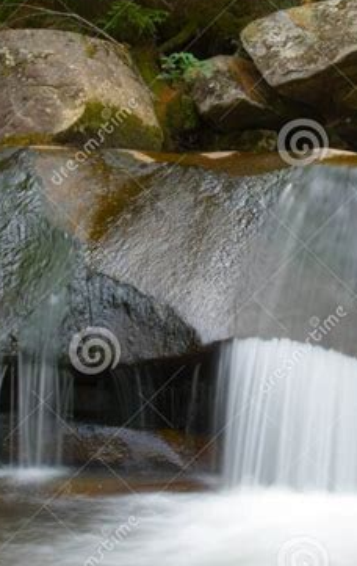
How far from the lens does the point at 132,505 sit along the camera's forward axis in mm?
7074

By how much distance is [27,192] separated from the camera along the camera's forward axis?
8.39 meters

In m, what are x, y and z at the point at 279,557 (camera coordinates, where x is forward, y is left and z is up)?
(5.93, -0.58, -1.58)

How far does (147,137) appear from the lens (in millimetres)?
10411

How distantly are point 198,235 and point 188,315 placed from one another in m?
0.78

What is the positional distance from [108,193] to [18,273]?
1039 mm

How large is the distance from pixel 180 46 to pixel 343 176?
4799mm

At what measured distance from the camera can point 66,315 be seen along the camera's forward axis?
776cm

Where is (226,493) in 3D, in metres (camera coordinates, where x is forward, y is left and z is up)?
(7.32, -0.34, -1.50)

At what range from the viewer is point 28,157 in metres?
8.60

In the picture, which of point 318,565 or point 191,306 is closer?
point 318,565

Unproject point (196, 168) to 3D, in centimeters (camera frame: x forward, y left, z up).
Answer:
(868, -15, 97)

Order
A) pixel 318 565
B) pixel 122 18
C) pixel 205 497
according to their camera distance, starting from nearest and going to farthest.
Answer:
1. pixel 318 565
2. pixel 205 497
3. pixel 122 18

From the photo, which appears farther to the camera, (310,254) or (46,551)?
(310,254)

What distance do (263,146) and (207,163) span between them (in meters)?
2.46

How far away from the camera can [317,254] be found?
7.94m

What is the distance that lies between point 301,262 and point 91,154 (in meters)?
2.22

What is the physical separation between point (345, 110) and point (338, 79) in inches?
20.6

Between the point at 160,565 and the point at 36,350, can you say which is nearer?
the point at 160,565

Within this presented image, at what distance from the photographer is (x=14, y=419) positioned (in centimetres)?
796

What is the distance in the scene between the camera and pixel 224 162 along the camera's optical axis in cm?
891

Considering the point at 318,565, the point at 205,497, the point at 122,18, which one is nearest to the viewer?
the point at 318,565

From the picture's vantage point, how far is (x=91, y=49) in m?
10.5
